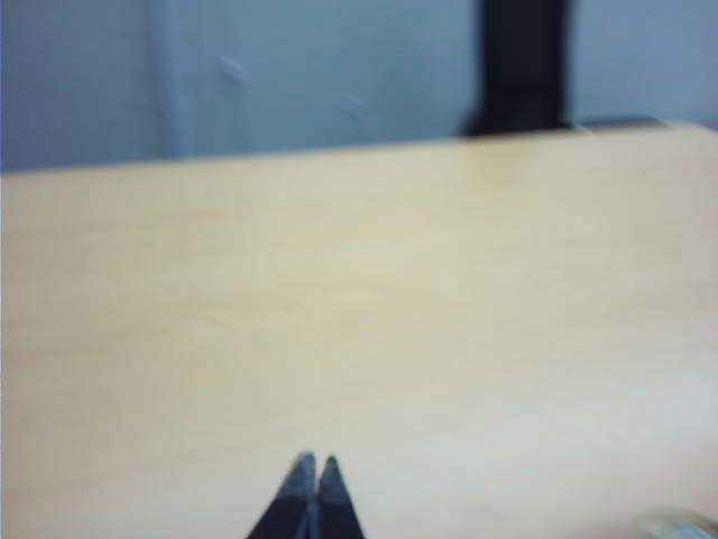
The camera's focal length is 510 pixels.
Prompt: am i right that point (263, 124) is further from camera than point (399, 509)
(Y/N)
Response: Y

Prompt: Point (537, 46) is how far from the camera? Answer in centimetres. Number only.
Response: 141.2

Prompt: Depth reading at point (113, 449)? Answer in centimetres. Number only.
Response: 28.2

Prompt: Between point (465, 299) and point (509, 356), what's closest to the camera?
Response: point (509, 356)

